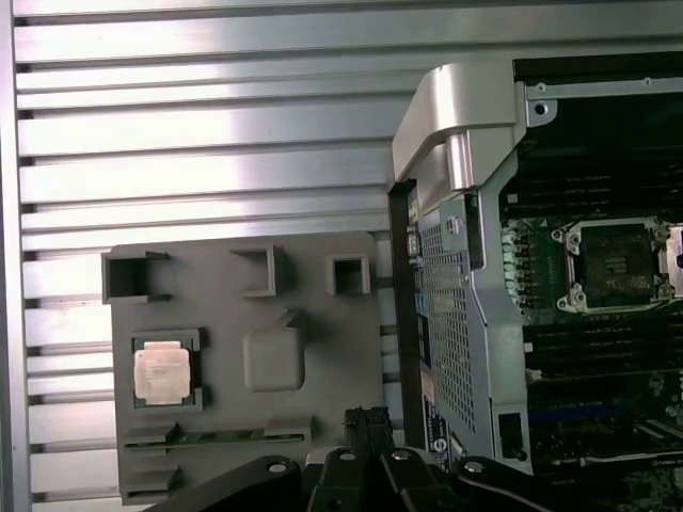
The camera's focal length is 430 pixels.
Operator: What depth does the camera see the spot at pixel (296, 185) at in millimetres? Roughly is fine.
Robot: 357
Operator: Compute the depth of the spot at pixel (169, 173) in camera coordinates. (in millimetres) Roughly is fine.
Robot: 355
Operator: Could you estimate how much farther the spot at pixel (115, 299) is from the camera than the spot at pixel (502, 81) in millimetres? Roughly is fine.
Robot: 119
